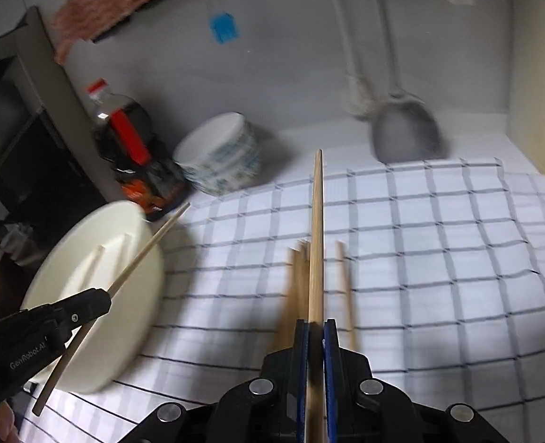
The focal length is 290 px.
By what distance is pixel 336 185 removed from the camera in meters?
0.35

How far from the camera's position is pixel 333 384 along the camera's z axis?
73mm

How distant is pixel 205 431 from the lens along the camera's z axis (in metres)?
0.06

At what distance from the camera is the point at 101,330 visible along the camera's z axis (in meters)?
0.24

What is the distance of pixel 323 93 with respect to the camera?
412mm

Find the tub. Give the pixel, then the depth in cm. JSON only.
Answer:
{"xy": [123, 319], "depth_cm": 26.3}

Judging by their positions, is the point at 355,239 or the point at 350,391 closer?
the point at 350,391

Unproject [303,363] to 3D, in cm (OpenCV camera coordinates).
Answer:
(0.9, 4.5, 8.4)

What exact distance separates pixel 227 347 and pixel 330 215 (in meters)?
0.19

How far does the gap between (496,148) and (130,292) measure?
53.3cm

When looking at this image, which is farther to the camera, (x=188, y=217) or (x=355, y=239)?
(x=188, y=217)

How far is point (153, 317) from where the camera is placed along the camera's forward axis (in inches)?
12.73

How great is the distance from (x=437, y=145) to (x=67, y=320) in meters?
0.42

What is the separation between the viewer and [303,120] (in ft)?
1.48

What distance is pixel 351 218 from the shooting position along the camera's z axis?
0.32 m

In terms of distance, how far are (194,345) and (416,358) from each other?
8.47 inches

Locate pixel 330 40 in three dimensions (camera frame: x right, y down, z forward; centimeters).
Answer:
(7.0, -26.0, 35.0)

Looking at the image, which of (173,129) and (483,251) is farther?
(173,129)
